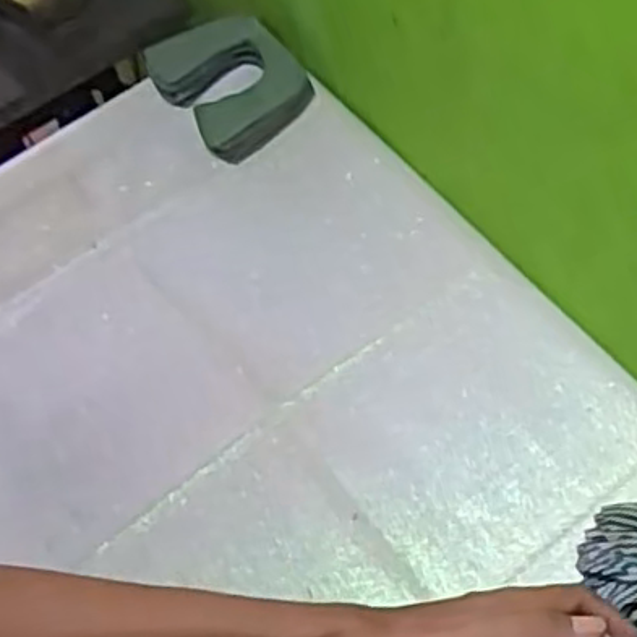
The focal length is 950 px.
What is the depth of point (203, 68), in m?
0.998
